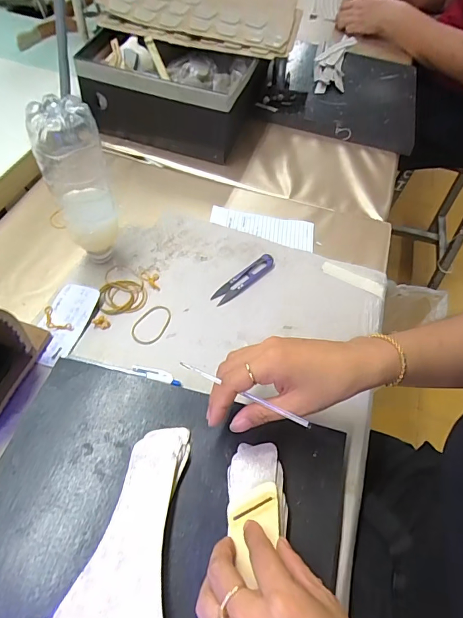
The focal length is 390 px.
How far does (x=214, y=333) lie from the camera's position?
0.469m

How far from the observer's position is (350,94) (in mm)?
759

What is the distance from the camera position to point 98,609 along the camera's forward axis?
0.289 meters

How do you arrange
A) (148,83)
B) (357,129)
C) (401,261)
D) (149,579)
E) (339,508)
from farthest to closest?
(401,261)
(357,129)
(148,83)
(339,508)
(149,579)

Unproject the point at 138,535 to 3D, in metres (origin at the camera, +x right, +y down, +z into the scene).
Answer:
(-0.075, 0.181, 0.316)

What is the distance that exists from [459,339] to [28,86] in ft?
2.491

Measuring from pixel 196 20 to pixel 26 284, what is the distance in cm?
50.9

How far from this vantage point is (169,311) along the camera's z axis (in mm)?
480

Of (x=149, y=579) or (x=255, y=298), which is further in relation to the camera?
(x=255, y=298)

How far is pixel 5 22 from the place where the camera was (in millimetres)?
824

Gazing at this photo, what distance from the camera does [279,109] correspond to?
71.7cm

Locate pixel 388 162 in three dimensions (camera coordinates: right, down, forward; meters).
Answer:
(0.275, -0.258, 0.693)

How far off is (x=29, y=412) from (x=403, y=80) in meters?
0.887

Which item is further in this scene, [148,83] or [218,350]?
[148,83]

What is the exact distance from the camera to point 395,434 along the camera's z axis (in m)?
0.604

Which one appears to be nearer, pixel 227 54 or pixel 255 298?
pixel 255 298

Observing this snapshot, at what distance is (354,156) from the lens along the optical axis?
27.14 inches

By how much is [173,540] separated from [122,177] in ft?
1.630

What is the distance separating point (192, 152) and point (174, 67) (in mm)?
143

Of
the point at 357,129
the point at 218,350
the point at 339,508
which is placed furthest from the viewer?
the point at 357,129

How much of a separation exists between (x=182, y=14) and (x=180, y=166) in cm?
26.2

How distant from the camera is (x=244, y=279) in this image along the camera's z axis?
0.510 metres

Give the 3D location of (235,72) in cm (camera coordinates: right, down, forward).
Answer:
(0.7, -38.6, 64.5)
